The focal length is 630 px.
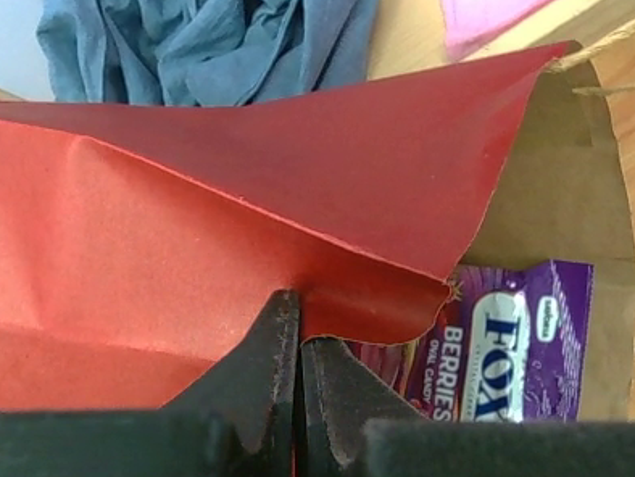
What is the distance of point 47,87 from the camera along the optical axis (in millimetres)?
599

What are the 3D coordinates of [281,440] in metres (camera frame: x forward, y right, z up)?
(0.074, -0.004, -0.024)

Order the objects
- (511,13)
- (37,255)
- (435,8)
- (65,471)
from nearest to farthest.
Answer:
(65,471) < (37,255) < (511,13) < (435,8)

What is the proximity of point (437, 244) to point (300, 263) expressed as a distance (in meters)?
0.031

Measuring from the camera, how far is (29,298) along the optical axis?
6.28 inches

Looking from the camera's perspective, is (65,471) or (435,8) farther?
(435,8)

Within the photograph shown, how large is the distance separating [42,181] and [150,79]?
331 mm

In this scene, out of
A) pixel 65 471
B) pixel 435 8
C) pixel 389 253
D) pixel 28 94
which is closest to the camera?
pixel 65 471

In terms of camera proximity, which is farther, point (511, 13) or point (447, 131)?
point (511, 13)

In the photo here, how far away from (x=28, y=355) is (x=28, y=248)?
0.089 ft

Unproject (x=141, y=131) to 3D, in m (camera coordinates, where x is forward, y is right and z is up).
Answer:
(0.166, -0.047, 0.028)

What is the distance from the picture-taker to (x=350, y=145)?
0.168 m

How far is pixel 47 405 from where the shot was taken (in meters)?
0.156

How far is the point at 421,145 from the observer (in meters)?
0.168

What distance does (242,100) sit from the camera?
41.1 cm

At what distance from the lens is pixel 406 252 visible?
0.139 meters

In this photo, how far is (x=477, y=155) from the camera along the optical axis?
165 mm

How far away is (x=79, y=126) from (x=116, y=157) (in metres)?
0.018

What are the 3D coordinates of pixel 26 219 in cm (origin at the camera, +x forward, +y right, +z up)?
(16.1, -7.6, 0.5)

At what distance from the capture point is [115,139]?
15.8 cm

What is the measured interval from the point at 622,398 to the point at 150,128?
0.289 m

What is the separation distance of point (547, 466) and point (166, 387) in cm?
12.9
